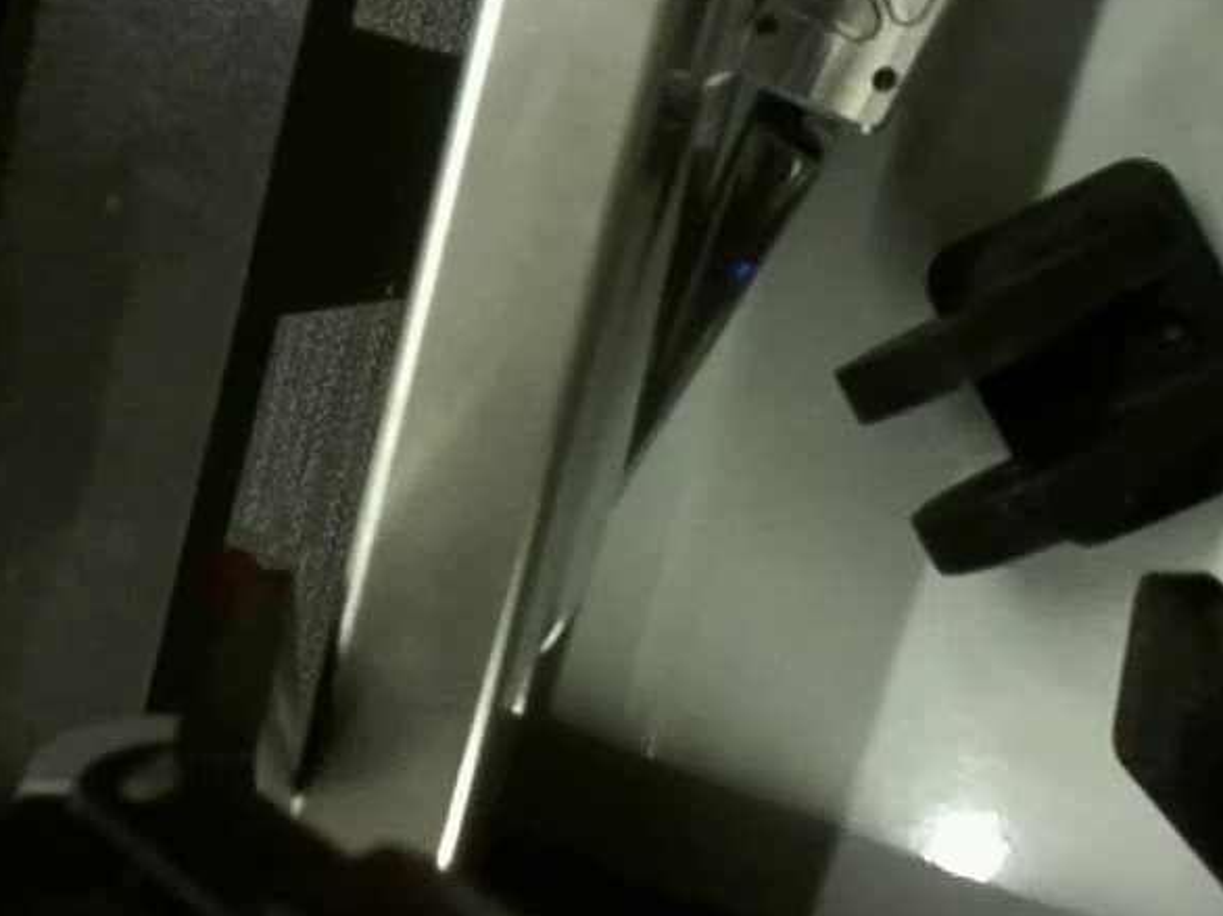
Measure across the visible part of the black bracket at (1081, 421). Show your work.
Physical size ≈ 3.8 cm
Edge pixels: (986, 230), (1135, 529)
Size in the image = √((1135 - 986)² + (529 - 230)²) = 334 px
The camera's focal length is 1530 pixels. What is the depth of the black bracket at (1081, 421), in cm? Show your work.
Depth = focal length · physical size / size in the image = 1530 · 3.8 / 334 = 17.4 cm
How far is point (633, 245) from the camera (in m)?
0.143
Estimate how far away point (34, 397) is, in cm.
21.4
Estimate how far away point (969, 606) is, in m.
0.195
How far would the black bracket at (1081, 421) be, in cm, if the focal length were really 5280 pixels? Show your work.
Depth = focal length · physical size / size in the image = 5280 · 3.8 / 334 = 60.1 cm
